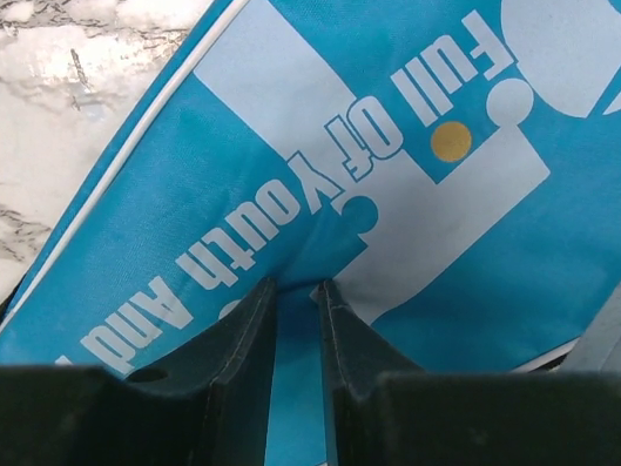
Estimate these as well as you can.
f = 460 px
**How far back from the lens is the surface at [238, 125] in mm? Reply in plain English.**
From where the picture was taken, the surface at [238, 125] is about 144 millimeters away.

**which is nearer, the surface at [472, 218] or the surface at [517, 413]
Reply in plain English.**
Comparing how far the surface at [472, 218] and the surface at [517, 413] are from the camera, the nearer is the surface at [517, 413].

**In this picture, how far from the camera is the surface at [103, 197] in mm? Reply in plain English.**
From the viewpoint of this photo, the surface at [103, 197] is 152 millimeters away.

